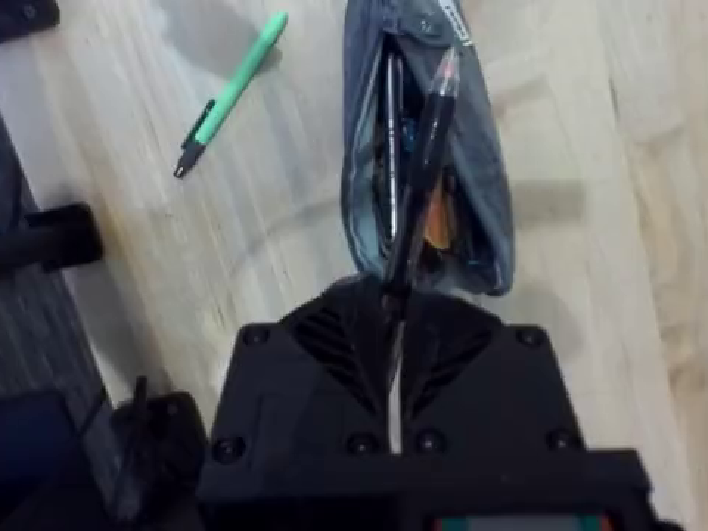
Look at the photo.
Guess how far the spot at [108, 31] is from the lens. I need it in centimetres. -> 40.9 centimetres.
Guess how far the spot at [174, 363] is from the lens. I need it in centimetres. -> 45.6 centimetres.
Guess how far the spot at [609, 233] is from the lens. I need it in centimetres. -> 39.9 centimetres.
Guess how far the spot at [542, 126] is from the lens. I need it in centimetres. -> 39.0 centimetres.
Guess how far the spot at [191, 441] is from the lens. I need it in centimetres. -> 45.7 centimetres.
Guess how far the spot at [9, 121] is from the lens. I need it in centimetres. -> 43.1 centimetres.
